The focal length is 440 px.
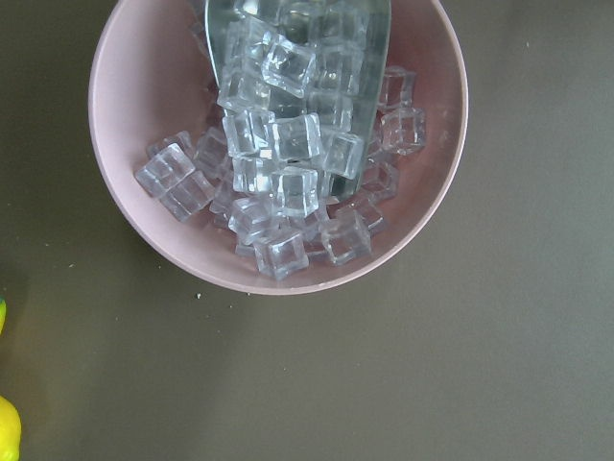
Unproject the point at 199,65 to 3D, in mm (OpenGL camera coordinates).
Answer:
(-74, 110, -300)

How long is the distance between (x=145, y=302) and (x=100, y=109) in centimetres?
15.3

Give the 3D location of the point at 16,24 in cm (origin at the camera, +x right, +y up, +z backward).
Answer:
(-22.1, 15.5, -33.4)

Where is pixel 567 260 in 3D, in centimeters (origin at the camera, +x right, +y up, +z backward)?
(19.1, -2.3, -32.6)

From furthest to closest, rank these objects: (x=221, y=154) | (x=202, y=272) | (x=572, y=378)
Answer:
(x=572, y=378) → (x=221, y=154) → (x=202, y=272)

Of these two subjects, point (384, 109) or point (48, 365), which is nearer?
point (384, 109)

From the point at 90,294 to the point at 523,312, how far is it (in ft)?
1.061

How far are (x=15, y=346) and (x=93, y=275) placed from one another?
0.266 ft

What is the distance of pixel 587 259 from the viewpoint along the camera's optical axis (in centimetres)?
32.6

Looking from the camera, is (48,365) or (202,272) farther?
(48,365)

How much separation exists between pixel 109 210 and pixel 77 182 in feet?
0.107

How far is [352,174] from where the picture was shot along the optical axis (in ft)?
0.794

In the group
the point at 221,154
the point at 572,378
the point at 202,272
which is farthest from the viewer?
the point at 572,378

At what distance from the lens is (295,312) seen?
13.05 inches

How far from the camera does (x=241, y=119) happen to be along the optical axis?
243 millimetres

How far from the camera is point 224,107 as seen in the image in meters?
0.243

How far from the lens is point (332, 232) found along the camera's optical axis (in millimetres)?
257

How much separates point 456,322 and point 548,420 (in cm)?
10.0

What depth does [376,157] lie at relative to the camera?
27.8cm

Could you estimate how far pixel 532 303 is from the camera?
327 mm

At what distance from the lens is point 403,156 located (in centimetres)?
28.3

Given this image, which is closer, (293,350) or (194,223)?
(194,223)

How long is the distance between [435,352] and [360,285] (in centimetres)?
7.4
